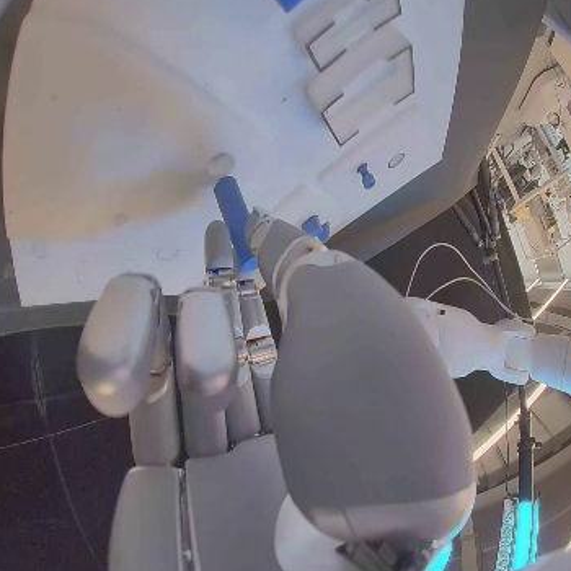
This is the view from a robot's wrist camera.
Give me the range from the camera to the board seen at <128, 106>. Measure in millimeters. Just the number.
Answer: 82
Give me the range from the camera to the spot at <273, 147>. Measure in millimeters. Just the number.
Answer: 155
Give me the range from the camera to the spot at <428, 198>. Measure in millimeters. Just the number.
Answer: 402
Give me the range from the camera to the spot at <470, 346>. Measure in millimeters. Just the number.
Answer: 301
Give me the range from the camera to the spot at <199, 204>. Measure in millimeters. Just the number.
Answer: 173
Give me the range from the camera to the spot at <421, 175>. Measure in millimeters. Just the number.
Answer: 294
